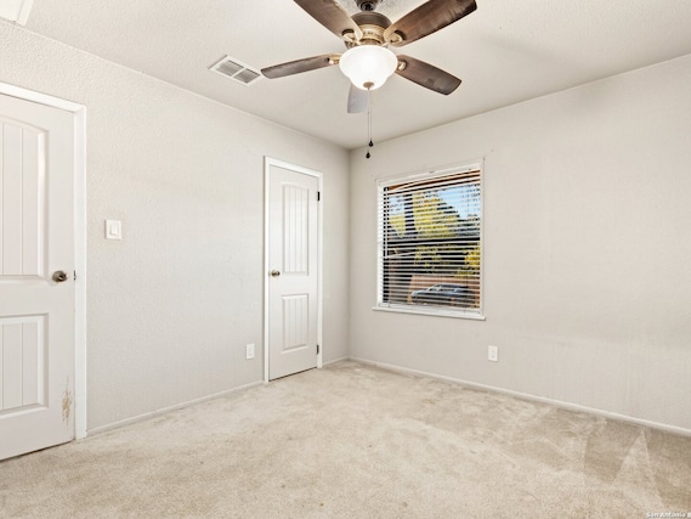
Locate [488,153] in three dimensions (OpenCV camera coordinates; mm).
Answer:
(1287, -945, 3334)

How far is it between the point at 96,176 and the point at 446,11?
2.34 metres

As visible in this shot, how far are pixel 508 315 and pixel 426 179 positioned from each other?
154 centimetres

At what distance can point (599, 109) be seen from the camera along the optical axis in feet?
8.99

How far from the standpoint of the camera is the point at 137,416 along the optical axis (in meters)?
2.74

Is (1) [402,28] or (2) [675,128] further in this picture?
(2) [675,128]

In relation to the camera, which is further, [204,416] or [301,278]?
[301,278]

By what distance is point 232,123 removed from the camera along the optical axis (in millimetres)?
3330

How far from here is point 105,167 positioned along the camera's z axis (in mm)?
2612

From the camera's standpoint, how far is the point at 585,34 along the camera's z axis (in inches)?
85.7

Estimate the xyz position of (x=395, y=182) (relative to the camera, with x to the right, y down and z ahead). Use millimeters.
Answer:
(548, -830, 4089)

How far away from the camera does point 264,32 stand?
7.38 feet

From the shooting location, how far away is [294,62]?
6.59 ft

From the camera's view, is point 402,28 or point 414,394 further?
point 414,394

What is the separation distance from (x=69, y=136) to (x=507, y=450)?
333 cm

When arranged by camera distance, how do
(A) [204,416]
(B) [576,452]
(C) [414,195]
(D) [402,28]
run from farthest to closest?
(C) [414,195]
(A) [204,416]
(B) [576,452]
(D) [402,28]

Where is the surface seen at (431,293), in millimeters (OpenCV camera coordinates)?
(874, 341, 3777)

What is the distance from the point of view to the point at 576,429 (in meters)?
2.51

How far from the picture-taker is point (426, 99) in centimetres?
306

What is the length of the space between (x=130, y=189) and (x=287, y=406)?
77.7 inches

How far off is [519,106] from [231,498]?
135 inches

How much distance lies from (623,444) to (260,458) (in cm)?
222

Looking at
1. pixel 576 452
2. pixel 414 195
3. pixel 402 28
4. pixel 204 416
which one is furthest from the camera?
pixel 414 195
